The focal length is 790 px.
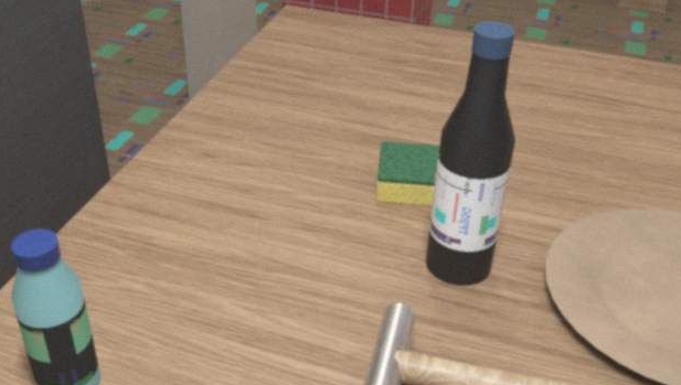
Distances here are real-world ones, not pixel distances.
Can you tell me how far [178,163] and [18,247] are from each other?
344mm

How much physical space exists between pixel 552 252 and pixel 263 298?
0.27 metres

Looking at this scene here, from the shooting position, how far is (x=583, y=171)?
34.11 inches

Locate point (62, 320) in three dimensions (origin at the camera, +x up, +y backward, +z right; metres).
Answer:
(-0.088, -0.541, -0.192)

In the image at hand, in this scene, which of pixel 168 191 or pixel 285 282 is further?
pixel 168 191

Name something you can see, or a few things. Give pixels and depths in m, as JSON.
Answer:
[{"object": "bottle", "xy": [474, 166], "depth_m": 0.637}, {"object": "plate", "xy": [671, 298], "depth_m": 0.701}]

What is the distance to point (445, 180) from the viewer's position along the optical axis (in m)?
0.66

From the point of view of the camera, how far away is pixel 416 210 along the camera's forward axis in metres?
0.80

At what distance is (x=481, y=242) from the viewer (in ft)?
2.25

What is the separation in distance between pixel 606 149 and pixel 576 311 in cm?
29.4

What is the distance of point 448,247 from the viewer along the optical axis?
0.69m

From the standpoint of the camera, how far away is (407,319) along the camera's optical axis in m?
0.64

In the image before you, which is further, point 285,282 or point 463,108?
point 285,282

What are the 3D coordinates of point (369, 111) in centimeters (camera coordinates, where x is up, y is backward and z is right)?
(9.7, -95.8, 3.4)

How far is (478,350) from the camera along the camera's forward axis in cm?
64.9

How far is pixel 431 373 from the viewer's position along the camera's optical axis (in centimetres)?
59.8

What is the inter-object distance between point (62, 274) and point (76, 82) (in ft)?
3.16
